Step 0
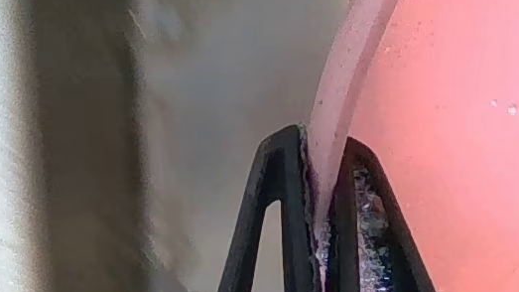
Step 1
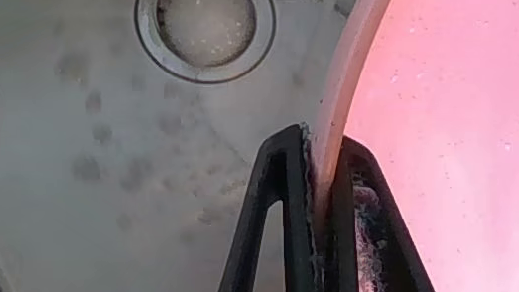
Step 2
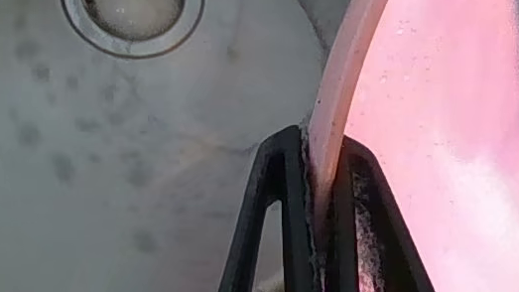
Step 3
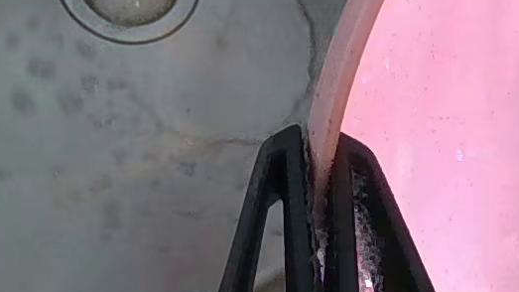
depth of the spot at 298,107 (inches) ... 21
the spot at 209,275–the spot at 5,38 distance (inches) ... 9
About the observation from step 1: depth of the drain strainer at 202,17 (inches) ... 22
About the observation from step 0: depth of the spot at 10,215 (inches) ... 10
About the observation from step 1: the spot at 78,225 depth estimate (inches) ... 19
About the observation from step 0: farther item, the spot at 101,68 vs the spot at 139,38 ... spot at 139,38
